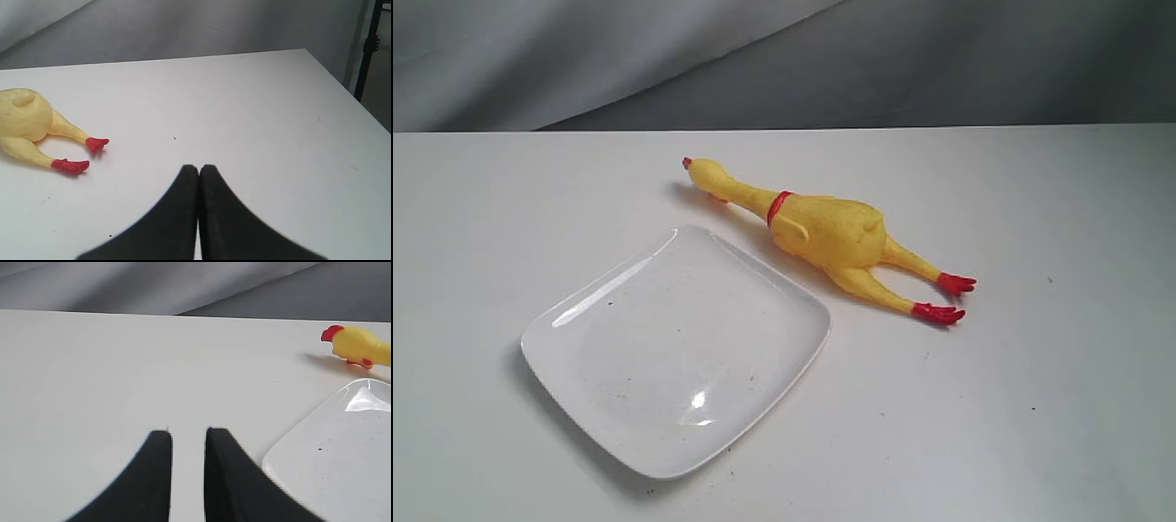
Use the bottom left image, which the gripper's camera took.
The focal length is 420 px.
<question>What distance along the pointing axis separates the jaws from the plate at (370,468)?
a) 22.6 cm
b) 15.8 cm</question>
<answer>a</answer>
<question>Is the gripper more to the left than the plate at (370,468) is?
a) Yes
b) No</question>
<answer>a</answer>
